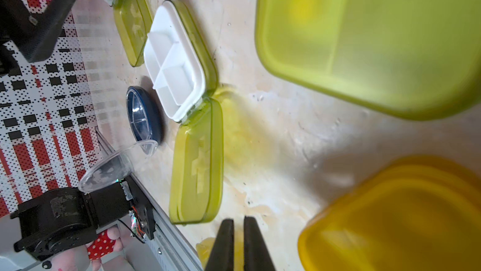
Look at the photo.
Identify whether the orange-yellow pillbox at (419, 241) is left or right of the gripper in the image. right
